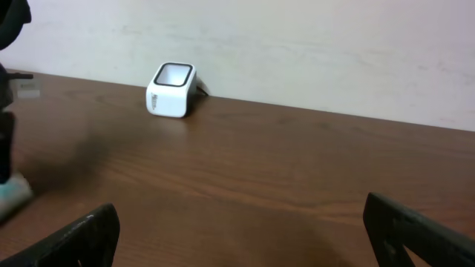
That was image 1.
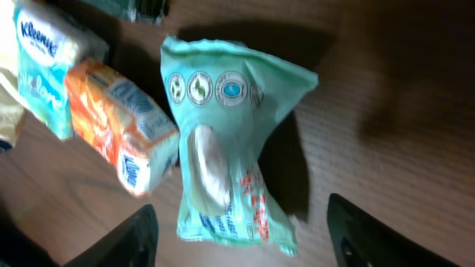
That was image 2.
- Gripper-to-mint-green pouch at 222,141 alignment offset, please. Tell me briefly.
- Adjust 0.2 inches to the left and 1.0 inches up.
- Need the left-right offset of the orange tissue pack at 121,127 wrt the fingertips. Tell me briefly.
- Roughly 2.3 inches to the left.
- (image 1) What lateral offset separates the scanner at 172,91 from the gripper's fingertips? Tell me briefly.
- Looks like 5.2 inches to the left.
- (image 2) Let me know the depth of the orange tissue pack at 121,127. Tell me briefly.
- That's 4.8 inches.
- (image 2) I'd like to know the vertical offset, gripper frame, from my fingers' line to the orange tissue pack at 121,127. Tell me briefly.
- Go 0.9 inches up.
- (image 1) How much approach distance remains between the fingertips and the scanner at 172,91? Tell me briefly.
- 16.2 inches along the approach axis.
